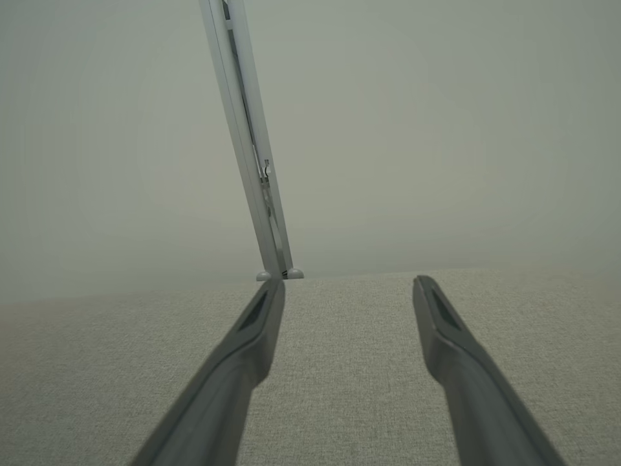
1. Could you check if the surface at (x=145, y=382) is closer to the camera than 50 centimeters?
yes
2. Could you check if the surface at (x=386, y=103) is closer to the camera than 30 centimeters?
no
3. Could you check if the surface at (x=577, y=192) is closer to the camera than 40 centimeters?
no
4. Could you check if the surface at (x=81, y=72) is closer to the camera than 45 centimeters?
no
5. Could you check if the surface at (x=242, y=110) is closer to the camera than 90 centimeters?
yes
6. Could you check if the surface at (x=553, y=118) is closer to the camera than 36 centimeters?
no
